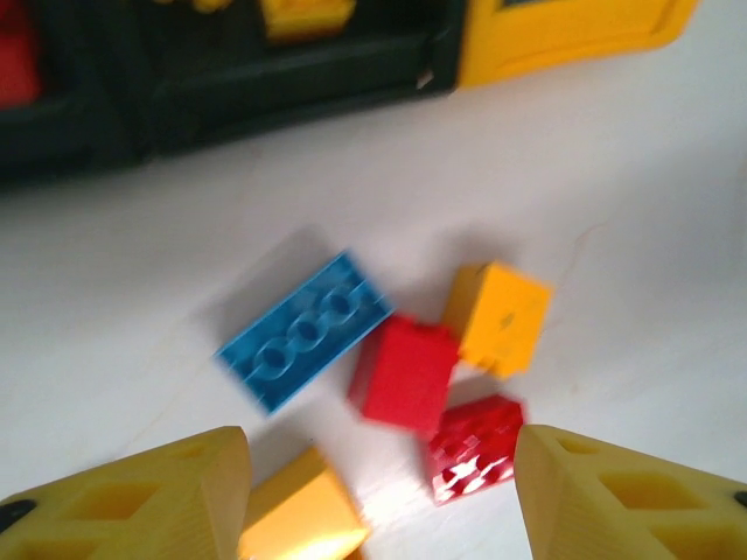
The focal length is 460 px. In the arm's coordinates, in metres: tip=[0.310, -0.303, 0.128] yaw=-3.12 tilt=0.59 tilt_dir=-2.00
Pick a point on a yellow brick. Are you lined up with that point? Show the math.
Yellow brick: at (496, 308)
Where the gripper would land: (311, 379)
Error right in the picture ≈ 0.071 m
Error up in the picture ≈ 0.028 m
Picture right, in the arm's axes = (cos(yaw), sin(yaw)) = (cos(-3.12), sin(-3.12)) = (-1.000, -0.022)
Picture up, in the arm's axes = (-sin(yaw), cos(yaw)) = (0.022, -1.000)
Move = error right × picture right + error up × picture up = 0.071 × (-1.000, -0.022) + 0.028 × (0.022, -1.000) = (-0.070, -0.030) m
New position = tip + move = (0.310, -0.303) + (-0.070, -0.030) = (0.240, -0.333) m
Distance to move = √((-0.070)² + (-0.030)²) = 0.076 m
Lined up (within 0.02 m)? 0.076 ≥ 0.02, so no
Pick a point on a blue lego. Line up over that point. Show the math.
Blue lego: at (335, 308)
Where the gripper would land: (311, 379)
Error right in the picture ≈ 0.007 m
Error up in the picture ≈ 0.030 m
Picture right, in the arm's axes = (cos(yaw), sin(yaw)) = (cos(-3.12), sin(-3.12)) = (-1.000, -0.022)
Picture up, in the arm's axes = (-sin(yaw), cos(yaw)) = (0.022, -1.000)
Move = error right × picture right + error up × picture up = 0.007 × (-1.000, -0.022) + 0.030 × (0.022, -1.000) = (-0.006, -0.030) m
New position = tip + move = (0.310, -0.303) + (-0.006, -0.030) = (0.304, -0.333) m
Distance to move = √((-0.006)² + (-0.030)²) = 0.031 m
Already lined up (within 0.02 m)? 0.031 ≥ 0.02, so no
